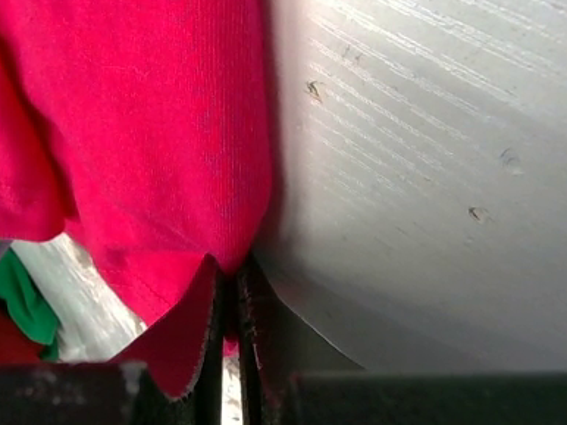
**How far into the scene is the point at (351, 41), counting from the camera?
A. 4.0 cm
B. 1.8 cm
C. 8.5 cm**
C. 8.5 cm

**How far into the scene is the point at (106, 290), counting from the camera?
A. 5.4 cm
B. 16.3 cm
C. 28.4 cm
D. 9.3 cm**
C. 28.4 cm

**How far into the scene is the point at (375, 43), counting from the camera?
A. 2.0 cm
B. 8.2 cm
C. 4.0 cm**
B. 8.2 cm

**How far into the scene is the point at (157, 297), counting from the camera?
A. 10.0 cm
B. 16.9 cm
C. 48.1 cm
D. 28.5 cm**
B. 16.9 cm

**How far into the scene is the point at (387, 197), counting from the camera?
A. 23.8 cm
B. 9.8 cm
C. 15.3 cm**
B. 9.8 cm

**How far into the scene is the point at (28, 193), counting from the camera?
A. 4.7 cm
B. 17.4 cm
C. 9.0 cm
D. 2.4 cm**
B. 17.4 cm

